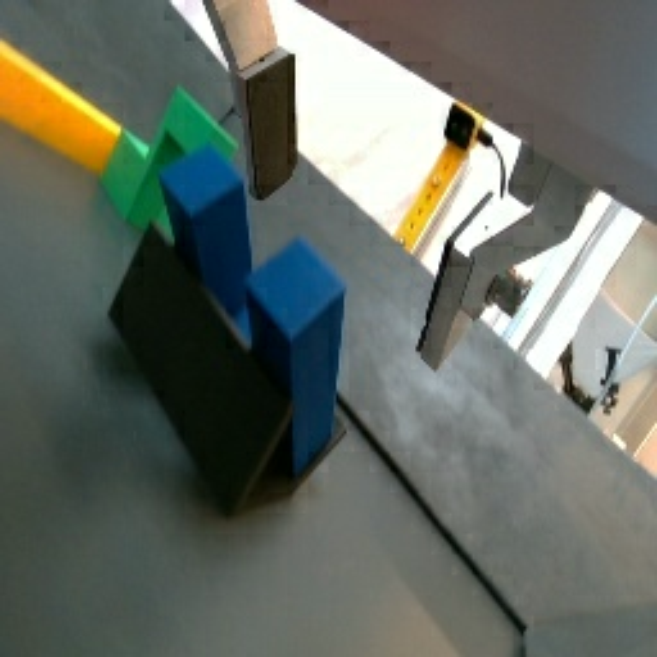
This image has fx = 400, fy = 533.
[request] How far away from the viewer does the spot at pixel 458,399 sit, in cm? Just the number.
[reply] 42.2
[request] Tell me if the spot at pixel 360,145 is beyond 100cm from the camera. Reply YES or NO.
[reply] NO.
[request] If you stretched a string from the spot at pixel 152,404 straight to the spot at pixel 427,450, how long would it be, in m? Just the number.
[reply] 0.274
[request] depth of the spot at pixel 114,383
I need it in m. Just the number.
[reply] 0.189
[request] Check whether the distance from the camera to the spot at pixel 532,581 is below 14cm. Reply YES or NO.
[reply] NO.
